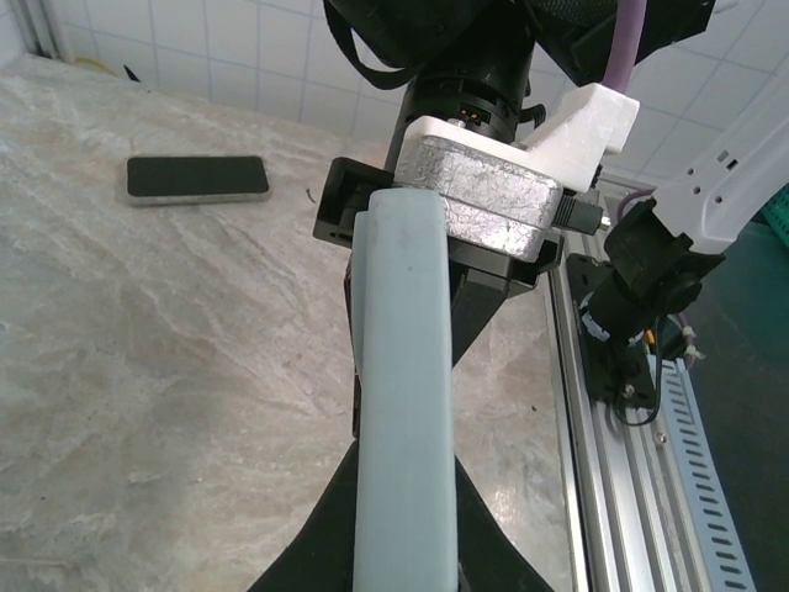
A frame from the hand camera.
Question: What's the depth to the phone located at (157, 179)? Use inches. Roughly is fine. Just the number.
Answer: 20

